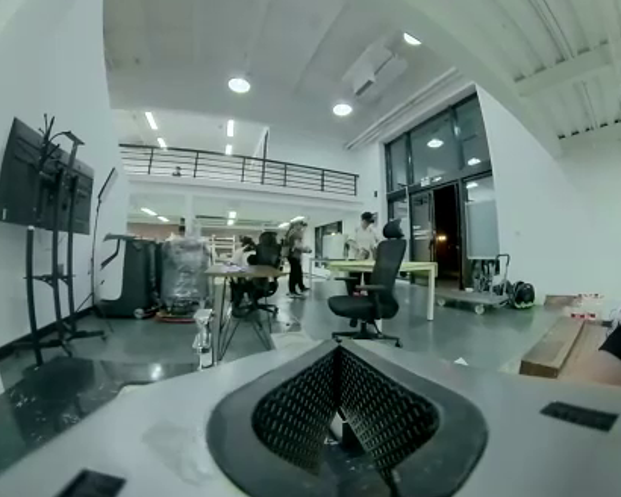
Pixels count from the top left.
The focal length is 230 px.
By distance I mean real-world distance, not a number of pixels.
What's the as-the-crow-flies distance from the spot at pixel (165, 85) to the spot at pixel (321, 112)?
I'd say 4.46 m.
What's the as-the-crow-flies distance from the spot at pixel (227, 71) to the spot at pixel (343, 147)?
I'd say 4.00 m.
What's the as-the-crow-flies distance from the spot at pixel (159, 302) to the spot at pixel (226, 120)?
I'd say 5.63 m.
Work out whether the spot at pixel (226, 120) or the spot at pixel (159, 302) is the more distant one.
That's the spot at pixel (226, 120).
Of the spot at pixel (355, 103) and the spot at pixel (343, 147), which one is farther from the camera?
The spot at pixel (343, 147) is the farther one.
